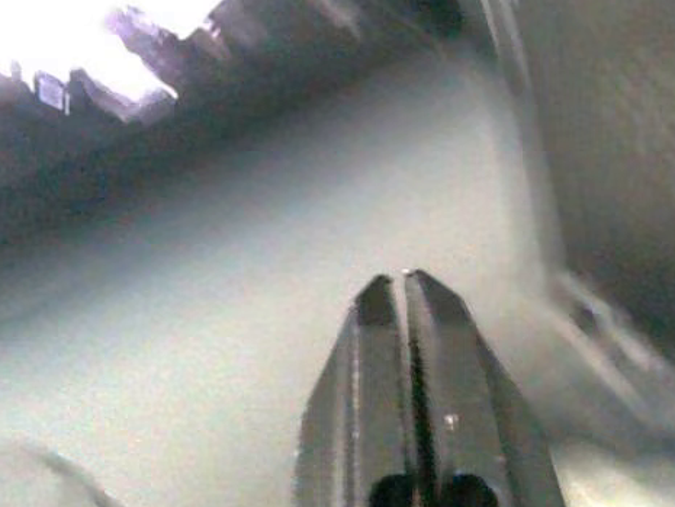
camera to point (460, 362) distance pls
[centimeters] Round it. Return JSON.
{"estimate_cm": 8}

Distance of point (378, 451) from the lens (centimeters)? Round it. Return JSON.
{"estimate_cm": 7}

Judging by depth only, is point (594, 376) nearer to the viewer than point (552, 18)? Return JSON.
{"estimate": false}

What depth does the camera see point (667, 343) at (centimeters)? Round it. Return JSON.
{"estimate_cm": 39}

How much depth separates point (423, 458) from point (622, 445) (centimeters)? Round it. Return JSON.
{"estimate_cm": 32}

